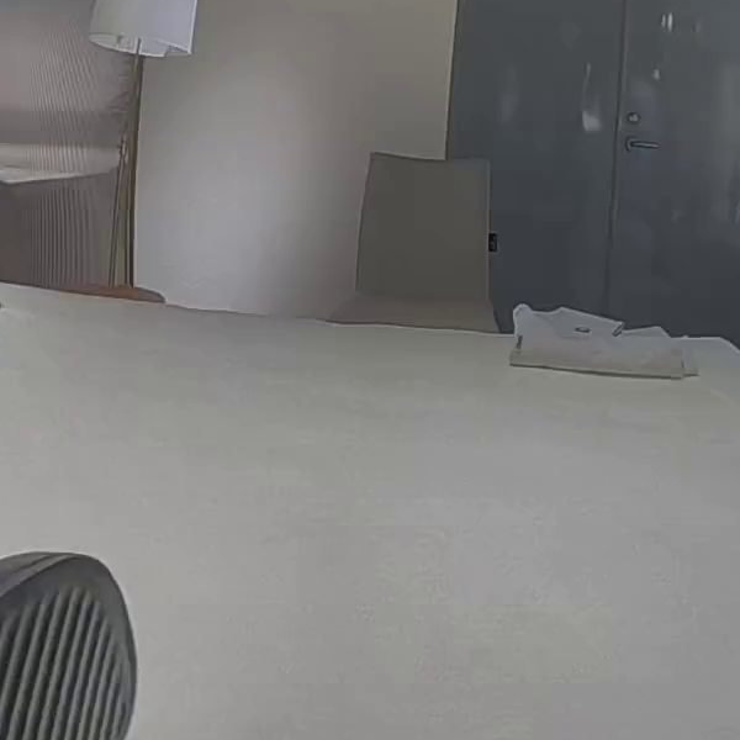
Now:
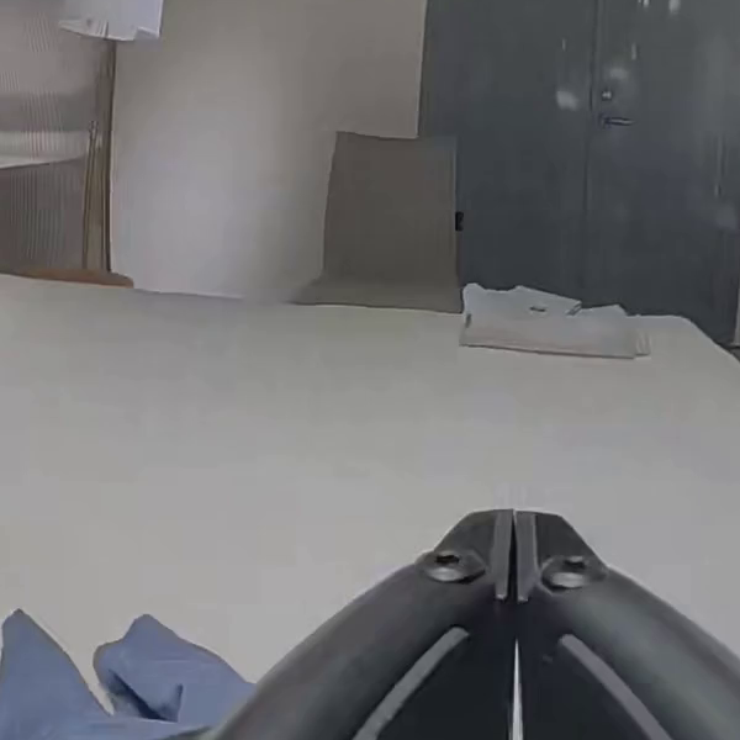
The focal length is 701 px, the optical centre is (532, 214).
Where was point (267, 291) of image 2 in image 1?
[299, 309]
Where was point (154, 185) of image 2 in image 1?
[180, 203]
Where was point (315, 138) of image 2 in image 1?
[343, 158]
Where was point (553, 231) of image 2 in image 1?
[579, 253]
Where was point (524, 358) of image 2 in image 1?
[575, 379]
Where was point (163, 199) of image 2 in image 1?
[189, 216]
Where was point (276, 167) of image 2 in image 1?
[304, 186]
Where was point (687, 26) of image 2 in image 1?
[711, 50]
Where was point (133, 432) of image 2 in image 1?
[198, 451]
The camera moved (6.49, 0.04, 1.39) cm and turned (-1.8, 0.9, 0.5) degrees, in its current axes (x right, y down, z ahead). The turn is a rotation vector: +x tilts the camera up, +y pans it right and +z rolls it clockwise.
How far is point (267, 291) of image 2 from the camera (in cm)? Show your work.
Match in image 1: (299, 309)
Lens distortion: too large to triangulate
Depth by eye: about 280.0 cm
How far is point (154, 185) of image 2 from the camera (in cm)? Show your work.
Match in image 1: (180, 203)
Lens distortion: too large to triangulate
Depth by eye: about 269.0 cm
